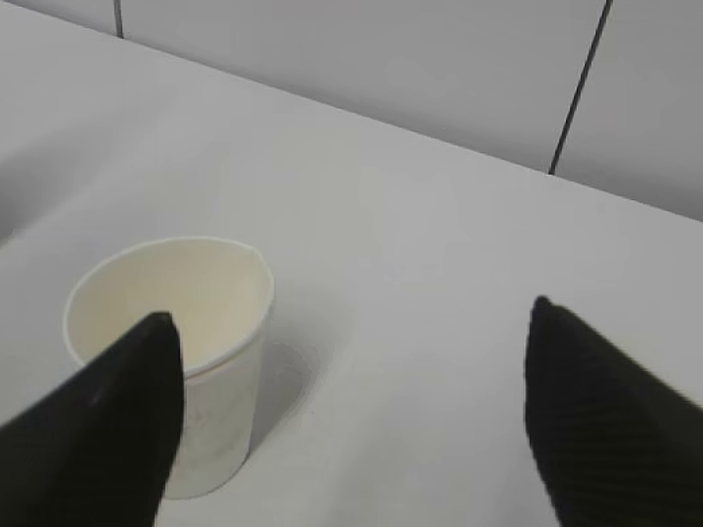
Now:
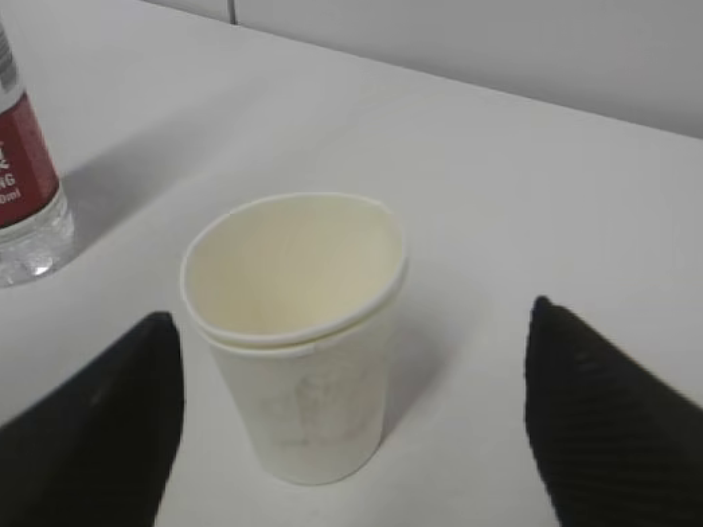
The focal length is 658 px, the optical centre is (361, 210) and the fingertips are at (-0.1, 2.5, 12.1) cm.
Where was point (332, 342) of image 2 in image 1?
[206, 377]
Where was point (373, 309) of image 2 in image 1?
[243, 347]
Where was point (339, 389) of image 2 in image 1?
[210, 416]
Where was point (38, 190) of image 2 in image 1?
out of view
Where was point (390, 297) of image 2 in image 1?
[258, 335]
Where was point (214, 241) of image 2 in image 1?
[96, 284]
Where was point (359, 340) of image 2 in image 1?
[230, 374]
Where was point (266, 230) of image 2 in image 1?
[146, 272]
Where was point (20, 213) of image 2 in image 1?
out of view
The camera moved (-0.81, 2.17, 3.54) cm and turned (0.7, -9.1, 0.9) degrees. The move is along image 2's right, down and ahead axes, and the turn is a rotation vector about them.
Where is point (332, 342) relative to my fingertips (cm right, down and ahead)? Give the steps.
Same point in image 1: (206, 377)
Lens distortion: small
With the camera's turn undone = (206, 377) rotated by (-0.7, 9.1, -0.9) degrees = (316, 383)
Shift in y = 383 − 342 = 41 px
Pixels from centre = 383 − 210 = 173 px
Depth = (focal length × move down − pixels from centre × move ahead) / shift = (658 × 2.17 − 173 × 3.54) / 41 = (1427.86 − 612.42) / 41 = 815.44 / 41 = 19.9 cm
Right of the camera = (x − centre x) × depth / focal length = (332 − 361) × 19.9 / 658 = -0.9 cm
Down from the camera = (y − centre y) × depth / focal length = (342 − 210) × 19.9 / 658 = 4.0 cm
From the fingertips = (right, down, depth) − fingertips = (-0.9, 4.0, 19.9) − (-0.1, 2.5, 12.1) = (-0.8, 1.5, 7.8) cm
Would closing now pinch that exact spot? no
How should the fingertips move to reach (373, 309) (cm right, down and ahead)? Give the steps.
Same point in image 1: (243, 347)
Lens distortion: small
With the camera's turn undone = (243, 347) rotated by (-0.7, 9.1, -0.9) degrees = (351, 354)
Shift in y = 354 − 309 = 45 px
Pixels from centre = 354 − 210 = 144 px
Depth = (focal length × move down − pixels from centre × move ahead) / shift = (658 × 2.17 − 144 × 3.54) / 45 = (1427.86 − 509.76) / 45 = 918.1 / 45 = 20.4 cm
Right of the camera = (x − centre x) × depth / focal length = (373 − 361) × 20.4 / 658 = 0.4 cm
Down from the camera = (y − centre y) × depth / focal length = (309 − 210) × 20.4 / 658 = 3.1 cm
From the fingertips = (right, down, depth) − fingertips = (0.4, 3.1, 20.4) − (-0.1, 2.5, 12.1) = (0.5, 0.6, 8.3) cm
Would closing now pinch that exact spot? no
